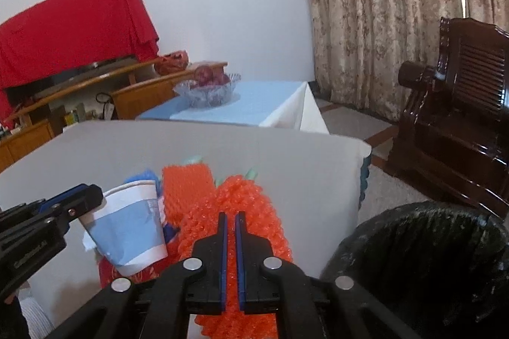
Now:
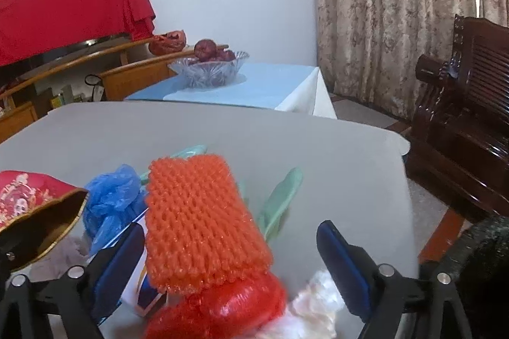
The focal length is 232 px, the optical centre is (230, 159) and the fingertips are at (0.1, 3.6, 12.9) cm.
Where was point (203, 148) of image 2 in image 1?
[199, 157]
